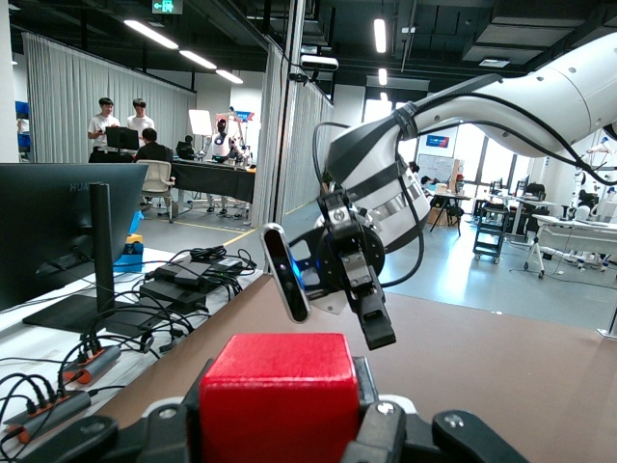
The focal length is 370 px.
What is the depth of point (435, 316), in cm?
122.6
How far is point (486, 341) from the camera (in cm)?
108.0
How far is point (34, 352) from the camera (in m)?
0.757
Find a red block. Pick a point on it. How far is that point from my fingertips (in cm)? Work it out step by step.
Where the fingertips would meet: pixel (288, 377), depth ≈ 16.4 cm
Red block: pixel (281, 395), depth ≈ 11.5 cm
Forward = object depth − fingertip depth = 11.5 − 16.4 = -4.9 cm
Right of the fingertips ≈ 0.1 cm
Down from the fingertips ≈ -1.3 cm
Distance = √(forward² + right² + down²) = √((-4.9)² + 0.1² + (-1.3)²) = 5.1 cm
